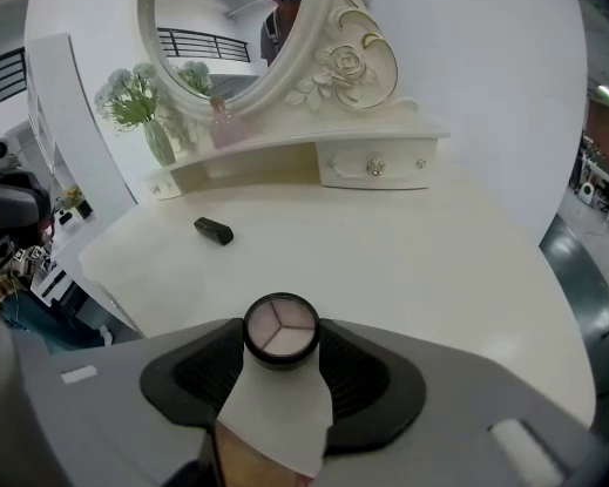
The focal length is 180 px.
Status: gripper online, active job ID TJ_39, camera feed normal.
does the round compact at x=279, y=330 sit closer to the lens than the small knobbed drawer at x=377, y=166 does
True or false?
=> true
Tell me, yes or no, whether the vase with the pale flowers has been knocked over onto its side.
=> No, it's standing up.
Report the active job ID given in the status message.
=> TJ_39
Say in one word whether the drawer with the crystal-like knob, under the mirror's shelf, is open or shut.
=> Shut
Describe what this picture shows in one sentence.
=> A gripper holds a round black-rimmed case with three pinkish sections over a cream dressing table that has an ornate mirror, a vase of pale flowers, a pink bottle and a small dark object on it.
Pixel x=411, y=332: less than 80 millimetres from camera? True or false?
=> false
